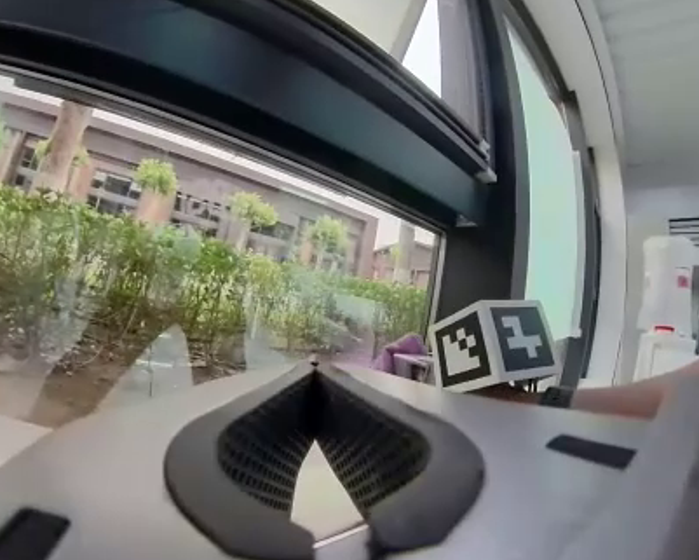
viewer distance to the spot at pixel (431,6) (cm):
47
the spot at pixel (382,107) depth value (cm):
23
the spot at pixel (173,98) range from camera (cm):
16
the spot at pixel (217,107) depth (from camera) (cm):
17
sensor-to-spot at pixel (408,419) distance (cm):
7
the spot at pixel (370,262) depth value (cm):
38
